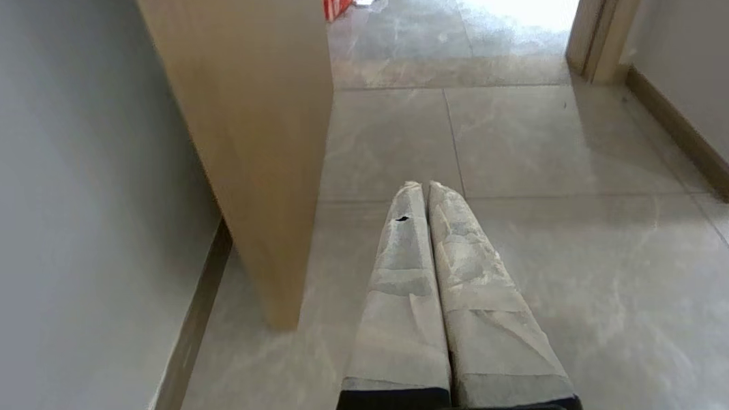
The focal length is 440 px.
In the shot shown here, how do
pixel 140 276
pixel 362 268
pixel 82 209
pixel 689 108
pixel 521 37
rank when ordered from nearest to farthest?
pixel 82 209, pixel 140 276, pixel 362 268, pixel 689 108, pixel 521 37

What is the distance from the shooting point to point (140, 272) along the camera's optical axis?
2.389 feet

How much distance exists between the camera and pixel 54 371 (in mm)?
537

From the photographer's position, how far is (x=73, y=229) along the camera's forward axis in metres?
0.580

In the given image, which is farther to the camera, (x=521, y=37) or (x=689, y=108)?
(x=521, y=37)

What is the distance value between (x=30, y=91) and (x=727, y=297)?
1.263m

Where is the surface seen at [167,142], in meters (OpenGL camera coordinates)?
(-0.360, 0.114, -0.833)

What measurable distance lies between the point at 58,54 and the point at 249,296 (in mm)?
580

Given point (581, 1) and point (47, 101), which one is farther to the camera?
point (581, 1)

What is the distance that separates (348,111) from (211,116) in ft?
3.280

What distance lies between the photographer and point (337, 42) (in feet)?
6.342

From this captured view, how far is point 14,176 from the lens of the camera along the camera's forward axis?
1.618 feet

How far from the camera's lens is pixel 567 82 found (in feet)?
5.261

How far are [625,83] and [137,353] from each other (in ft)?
5.569

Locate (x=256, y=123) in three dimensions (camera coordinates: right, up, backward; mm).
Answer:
(-161, 120, -675)

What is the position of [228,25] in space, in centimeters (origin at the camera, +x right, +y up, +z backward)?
(-16.7, 22.0, -56.2)

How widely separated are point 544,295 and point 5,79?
3.108 ft

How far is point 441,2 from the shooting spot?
224.4 centimetres

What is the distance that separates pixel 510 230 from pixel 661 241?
0.359m

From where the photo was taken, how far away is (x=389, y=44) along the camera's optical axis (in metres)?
1.905

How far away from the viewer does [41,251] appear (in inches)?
20.66

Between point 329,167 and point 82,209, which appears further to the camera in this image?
point 329,167

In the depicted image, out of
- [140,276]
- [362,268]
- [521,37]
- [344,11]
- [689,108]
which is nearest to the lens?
[140,276]
